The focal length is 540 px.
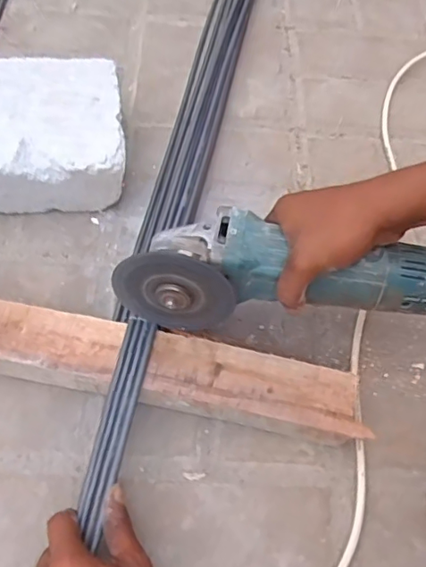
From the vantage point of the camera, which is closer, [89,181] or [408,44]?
[89,181]

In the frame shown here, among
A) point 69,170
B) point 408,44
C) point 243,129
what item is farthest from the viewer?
point 408,44

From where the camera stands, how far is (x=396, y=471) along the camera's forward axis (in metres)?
0.47

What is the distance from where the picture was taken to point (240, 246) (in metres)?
0.43

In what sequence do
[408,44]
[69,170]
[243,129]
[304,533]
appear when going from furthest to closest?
[408,44], [243,129], [69,170], [304,533]

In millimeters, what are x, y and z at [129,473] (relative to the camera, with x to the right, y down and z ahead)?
(-71, 162, 451)

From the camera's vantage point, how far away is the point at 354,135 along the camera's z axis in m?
0.71

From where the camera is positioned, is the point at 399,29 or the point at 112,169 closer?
the point at 112,169

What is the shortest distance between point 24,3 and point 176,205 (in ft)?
1.49

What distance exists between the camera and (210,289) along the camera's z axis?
0.42 meters

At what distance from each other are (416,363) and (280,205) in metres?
0.22

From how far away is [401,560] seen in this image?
432mm

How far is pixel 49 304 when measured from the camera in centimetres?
54.0

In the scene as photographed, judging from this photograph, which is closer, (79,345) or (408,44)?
(79,345)

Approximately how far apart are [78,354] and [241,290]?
0.15 m

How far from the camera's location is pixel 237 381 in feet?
1.51

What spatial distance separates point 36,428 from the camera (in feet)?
1.53

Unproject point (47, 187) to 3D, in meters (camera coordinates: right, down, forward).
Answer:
(-0.168, -0.097, 0.551)

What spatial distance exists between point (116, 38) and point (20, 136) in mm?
312

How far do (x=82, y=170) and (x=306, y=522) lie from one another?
1.268 feet

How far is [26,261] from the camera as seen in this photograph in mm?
564

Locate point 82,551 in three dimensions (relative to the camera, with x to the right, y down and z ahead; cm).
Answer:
(-8.5, 17.6, 34.2)

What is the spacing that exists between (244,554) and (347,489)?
10.7 cm
